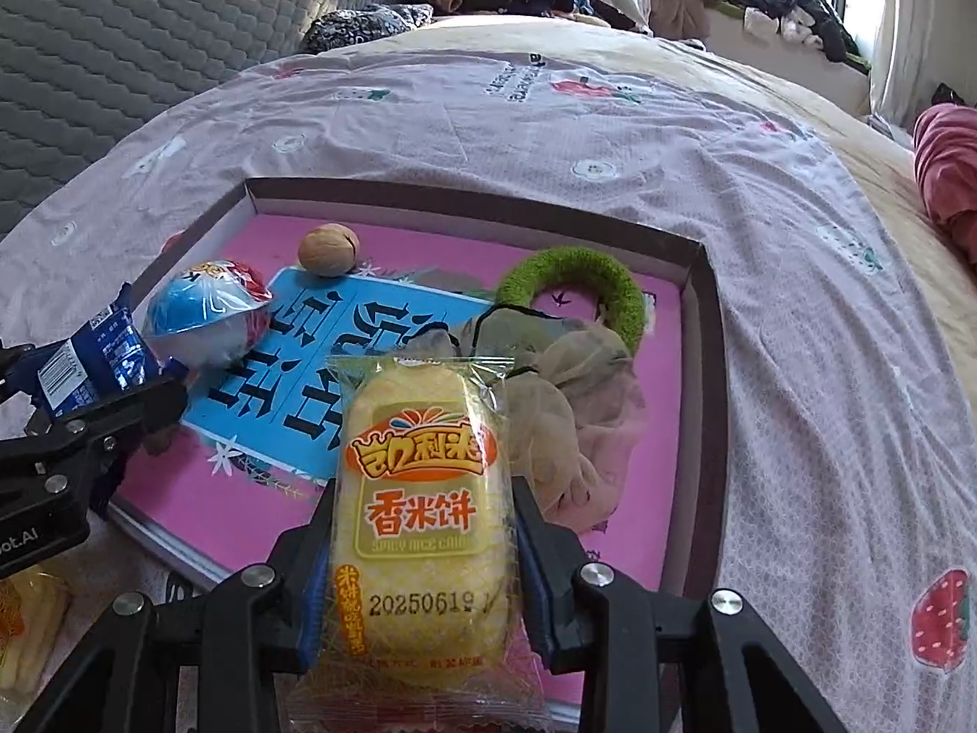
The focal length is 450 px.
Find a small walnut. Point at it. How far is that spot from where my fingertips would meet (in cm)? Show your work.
Where the fingertips would meet: at (433, 498), depth ≈ 12.9 cm
Small walnut: at (330, 249), depth ≈ 22.5 cm
Ahead = object depth − fingertip depth = 22.5 − 12.9 = 9.6 cm
Right of the fingertips ≈ -5.3 cm
Down from the fingertips ≈ -10.3 cm
Total distance = √(ahead² + right² + down²) = √(9.6² + (-5.3)² + (-10.3)²) = 15.0 cm
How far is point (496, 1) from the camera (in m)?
1.125
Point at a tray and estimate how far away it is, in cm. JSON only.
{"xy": [209, 504], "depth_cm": 16.5}
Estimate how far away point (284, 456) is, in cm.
17.7
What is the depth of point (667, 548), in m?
0.138
